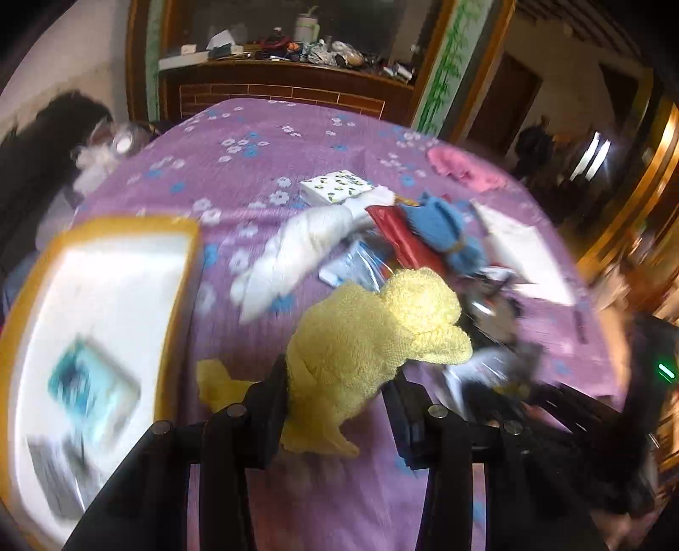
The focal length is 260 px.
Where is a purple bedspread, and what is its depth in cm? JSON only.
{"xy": [263, 169], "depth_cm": 31.5}
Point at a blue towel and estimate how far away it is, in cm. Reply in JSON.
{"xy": [441, 229], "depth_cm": 17.9}
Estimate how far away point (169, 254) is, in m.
0.201
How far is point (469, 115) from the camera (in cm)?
90.5
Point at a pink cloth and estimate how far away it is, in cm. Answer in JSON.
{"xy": [462, 168], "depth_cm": 43.1}
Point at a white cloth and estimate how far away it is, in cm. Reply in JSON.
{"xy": [293, 254], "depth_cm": 19.3}
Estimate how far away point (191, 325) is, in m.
0.175
